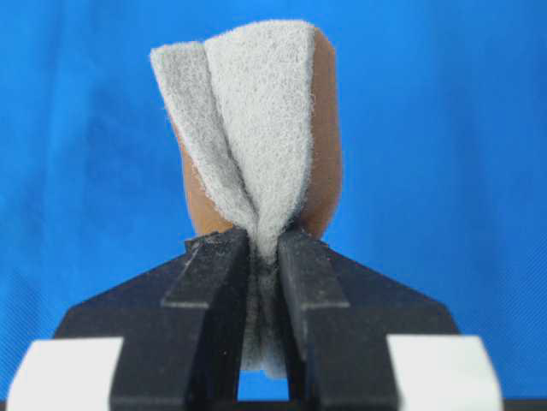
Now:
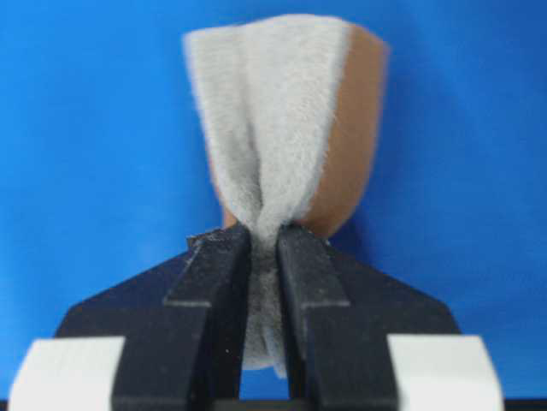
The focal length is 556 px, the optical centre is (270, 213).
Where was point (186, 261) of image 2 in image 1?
on the gripper
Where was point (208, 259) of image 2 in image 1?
on the gripper
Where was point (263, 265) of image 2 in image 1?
moved
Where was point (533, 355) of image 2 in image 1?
out of view
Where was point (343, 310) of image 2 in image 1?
on the gripper
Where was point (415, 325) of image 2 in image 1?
on the gripper
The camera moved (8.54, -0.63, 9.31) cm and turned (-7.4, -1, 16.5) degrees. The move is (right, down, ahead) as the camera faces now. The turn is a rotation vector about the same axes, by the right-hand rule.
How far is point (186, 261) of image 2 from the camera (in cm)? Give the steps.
Same point in image 1: it moves with the camera, so can't triangulate
Depth by eye ~ 11.0 cm
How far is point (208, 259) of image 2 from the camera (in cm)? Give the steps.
Same point in image 1: it moves with the camera, so can't triangulate
Depth by eye ~ 11.0 cm
